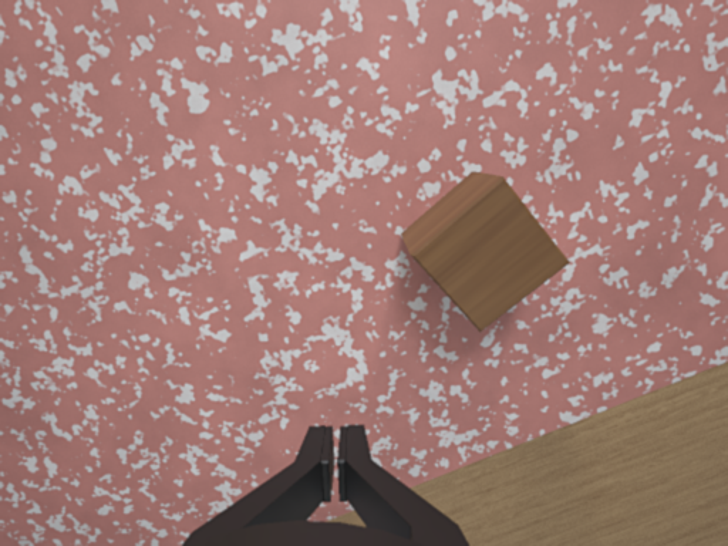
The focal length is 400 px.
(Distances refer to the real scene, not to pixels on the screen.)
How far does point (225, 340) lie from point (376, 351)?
106mm

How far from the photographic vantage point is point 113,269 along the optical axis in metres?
0.263

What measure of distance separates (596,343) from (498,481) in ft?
4.500

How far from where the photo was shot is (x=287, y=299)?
27.0 centimetres

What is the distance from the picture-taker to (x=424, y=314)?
0.898 feet

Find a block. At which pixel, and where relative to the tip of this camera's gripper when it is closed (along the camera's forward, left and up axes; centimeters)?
(484,248), offset (8.0, -6.8, 6.4)

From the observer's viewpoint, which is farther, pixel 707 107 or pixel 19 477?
pixel 19 477

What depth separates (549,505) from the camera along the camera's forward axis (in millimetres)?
1455

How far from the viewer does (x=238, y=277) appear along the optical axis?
26.5 centimetres

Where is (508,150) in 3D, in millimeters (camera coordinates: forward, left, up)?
(242, -88, 75)

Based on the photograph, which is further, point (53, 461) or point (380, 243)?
point (53, 461)

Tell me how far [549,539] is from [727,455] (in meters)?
0.686

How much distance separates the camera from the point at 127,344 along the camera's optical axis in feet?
0.916

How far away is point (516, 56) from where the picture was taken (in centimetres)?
22.8

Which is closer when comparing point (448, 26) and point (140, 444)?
point (448, 26)

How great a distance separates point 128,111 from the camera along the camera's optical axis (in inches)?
9.26

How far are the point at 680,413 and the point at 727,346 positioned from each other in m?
1.397

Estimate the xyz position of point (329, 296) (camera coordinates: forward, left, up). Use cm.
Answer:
(26.9, 2.4, -1.6)
